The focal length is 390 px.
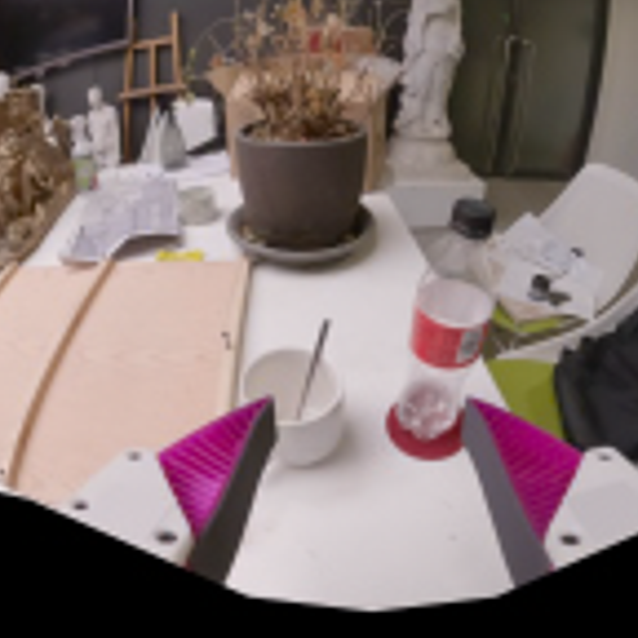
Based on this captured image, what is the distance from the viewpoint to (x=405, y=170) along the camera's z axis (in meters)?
2.17

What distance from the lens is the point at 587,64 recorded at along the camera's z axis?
238.7 centimetres

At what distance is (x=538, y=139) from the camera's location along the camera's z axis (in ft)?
9.52

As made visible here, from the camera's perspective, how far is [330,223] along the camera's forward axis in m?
0.61

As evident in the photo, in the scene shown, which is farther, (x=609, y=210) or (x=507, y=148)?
(x=507, y=148)

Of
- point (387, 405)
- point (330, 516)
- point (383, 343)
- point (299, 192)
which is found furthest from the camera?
point (299, 192)

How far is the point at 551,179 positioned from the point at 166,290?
3880 millimetres

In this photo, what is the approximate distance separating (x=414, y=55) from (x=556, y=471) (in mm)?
2416

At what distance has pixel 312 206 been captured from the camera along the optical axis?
1.890ft

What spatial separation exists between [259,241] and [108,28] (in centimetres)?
241.5

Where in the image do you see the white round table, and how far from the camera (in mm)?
(365, 529), 310 mm

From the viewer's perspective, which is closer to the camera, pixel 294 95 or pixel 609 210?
pixel 294 95

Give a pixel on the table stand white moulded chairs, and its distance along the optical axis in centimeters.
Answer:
[595,232], 99.8 centimeters

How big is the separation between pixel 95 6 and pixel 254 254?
254.9 centimetres

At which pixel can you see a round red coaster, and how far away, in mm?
(427, 445), 372 mm

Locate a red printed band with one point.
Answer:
(445, 334)

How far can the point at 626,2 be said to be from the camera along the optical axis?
1.68 m

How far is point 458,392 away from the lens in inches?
12.61

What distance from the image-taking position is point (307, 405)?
0.41 metres

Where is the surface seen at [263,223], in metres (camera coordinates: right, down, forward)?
(-0.093, -0.152, 0.616)

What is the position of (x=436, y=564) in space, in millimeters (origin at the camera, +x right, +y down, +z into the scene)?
(90, 220, 275)
